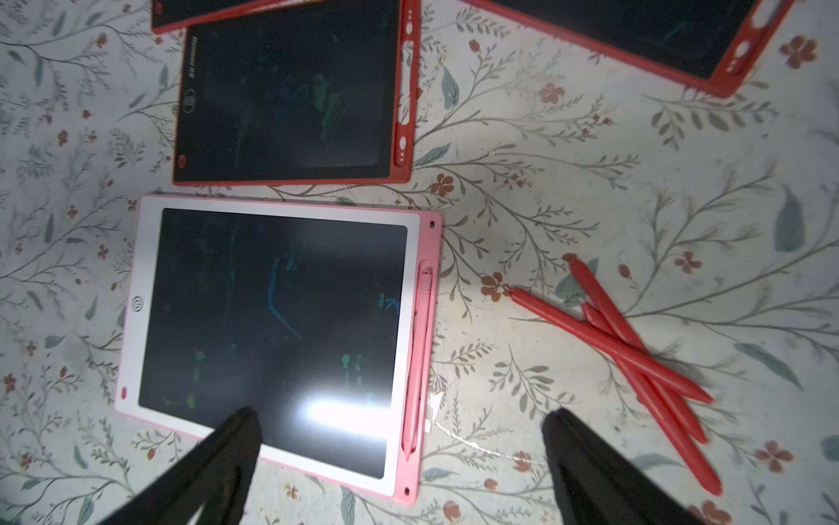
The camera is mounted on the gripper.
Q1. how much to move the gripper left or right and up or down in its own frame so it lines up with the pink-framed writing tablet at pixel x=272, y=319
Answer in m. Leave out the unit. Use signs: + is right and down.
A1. -0.108, 0.056

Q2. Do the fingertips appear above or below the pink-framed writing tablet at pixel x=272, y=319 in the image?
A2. below

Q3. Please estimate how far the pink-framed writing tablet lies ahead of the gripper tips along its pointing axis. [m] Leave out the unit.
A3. 0.124

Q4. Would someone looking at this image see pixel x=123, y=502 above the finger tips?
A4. no

